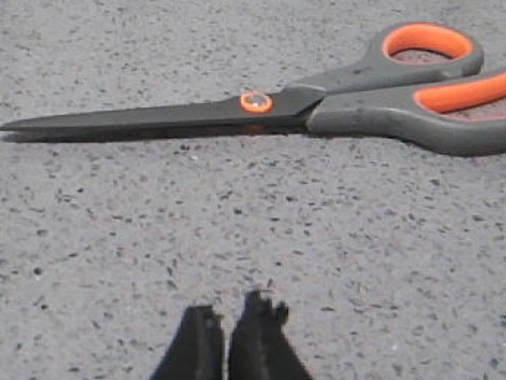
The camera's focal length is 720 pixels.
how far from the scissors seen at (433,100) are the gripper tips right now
16.4 cm.
